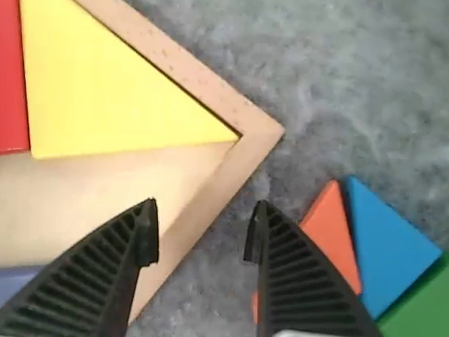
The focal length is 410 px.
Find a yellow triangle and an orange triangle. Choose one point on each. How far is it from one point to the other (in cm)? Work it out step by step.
Yellow triangle: pixel (97, 97), depth ~ 13.7 cm
Orange triangle: pixel (323, 223), depth ~ 13.2 cm
Difference in the image plane ~ 8.4 cm
Depth difference = 13.7 - 13.2 = 0.5 cm
Straight-line distance = sqrt(difference in the image plane**2 + depth difference**2) = sqrt(8.4**2 + 0.5**2) = 8.4 cm
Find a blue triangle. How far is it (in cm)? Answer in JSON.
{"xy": [395, 253], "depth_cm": 12.9}
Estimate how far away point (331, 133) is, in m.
0.140
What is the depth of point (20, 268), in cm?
14.3
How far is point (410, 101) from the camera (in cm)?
13.8
